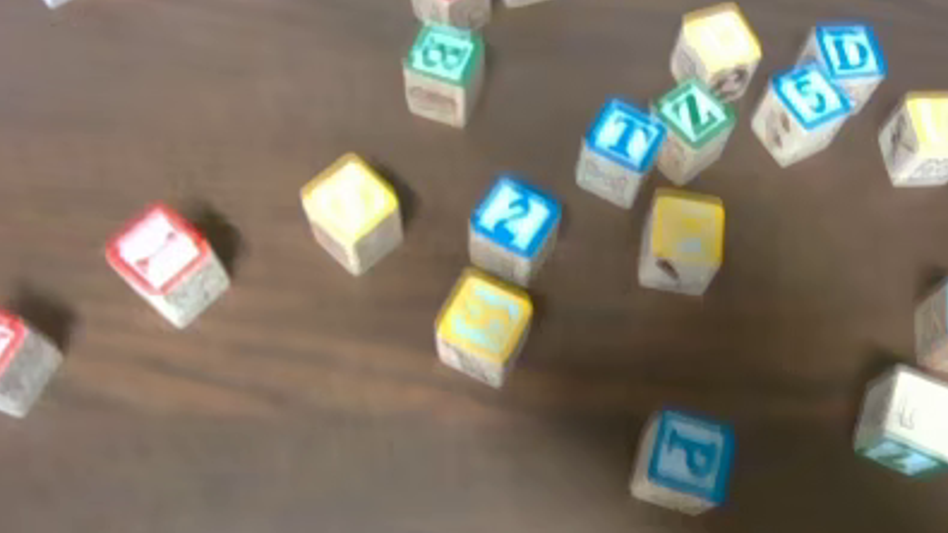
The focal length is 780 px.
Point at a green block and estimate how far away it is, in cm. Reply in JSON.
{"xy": [447, 46], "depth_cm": 36.0}
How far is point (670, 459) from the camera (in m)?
0.296
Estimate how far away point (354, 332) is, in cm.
33.7
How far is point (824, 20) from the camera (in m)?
0.430
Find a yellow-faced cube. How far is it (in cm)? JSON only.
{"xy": [346, 198], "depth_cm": 32.7}
